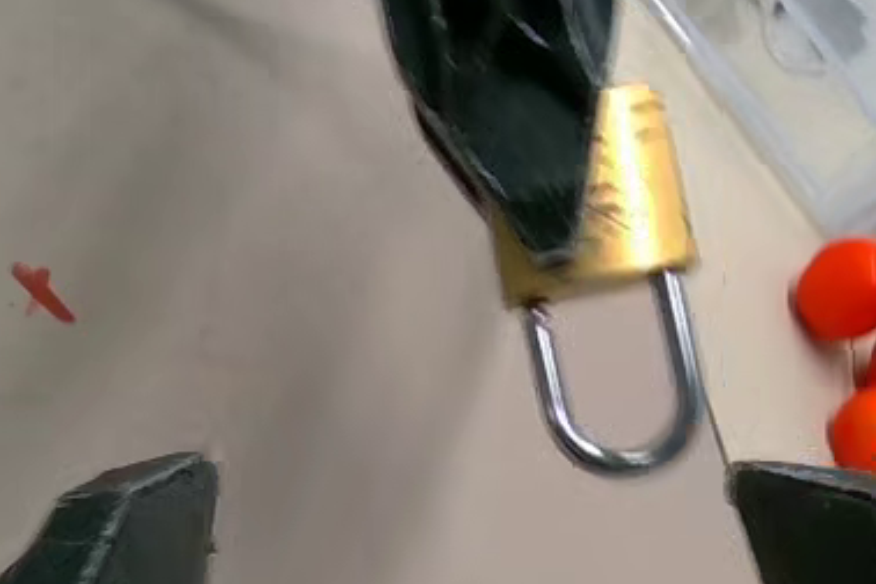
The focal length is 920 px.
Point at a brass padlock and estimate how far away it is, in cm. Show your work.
Position in the image: (636, 232)
Edges: (510, 306), (691, 267)
Size in the image = √((691 − 510)² + (306 − 267)²) = 185 px
Actual size ≈ 2.3 cm
Distance = focal length × actual size ÷ size in the image = 920 × 2.3 ÷ 185 = 11.4 cm
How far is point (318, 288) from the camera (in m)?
0.23
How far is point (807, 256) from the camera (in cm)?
41.0
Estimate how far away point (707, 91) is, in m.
0.42
